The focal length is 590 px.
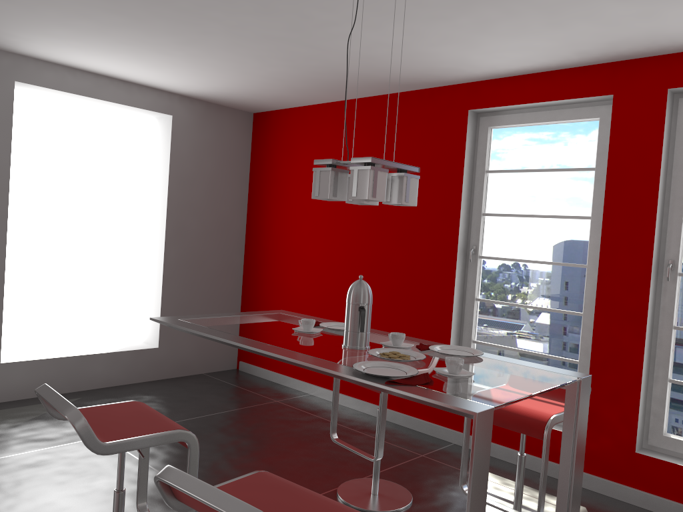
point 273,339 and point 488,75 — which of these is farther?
point 488,75

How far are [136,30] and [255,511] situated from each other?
10.6ft

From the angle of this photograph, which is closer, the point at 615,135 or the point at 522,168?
the point at 615,135

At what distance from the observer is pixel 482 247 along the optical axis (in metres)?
4.29

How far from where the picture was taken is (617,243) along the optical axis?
11.6ft

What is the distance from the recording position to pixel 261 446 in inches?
155

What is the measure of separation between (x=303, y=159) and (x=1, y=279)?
264 cm

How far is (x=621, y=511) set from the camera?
333cm

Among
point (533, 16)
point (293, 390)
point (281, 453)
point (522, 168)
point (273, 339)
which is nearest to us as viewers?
point (273, 339)

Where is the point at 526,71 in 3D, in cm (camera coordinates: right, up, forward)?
(122, 122, 390)

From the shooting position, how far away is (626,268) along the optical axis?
350 centimetres

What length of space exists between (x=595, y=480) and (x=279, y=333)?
2.32 metres

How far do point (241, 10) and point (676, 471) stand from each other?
137 inches

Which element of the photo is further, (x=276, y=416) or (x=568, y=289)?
(x=276, y=416)

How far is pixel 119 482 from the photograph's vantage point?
2.07 m

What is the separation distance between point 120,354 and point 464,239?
308 centimetres

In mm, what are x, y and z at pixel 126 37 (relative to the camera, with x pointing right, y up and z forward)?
(-1369, 1395, 3765)

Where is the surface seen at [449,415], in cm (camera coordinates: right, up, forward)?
(79, -116, 430)

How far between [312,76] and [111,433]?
3.17 metres

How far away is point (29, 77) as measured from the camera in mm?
4427

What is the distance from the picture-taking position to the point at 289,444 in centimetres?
401

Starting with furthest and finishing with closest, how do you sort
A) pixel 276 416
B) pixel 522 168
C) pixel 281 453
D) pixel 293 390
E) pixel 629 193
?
pixel 293 390, pixel 276 416, pixel 522 168, pixel 281 453, pixel 629 193

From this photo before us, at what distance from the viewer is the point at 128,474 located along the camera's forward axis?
11.0 feet
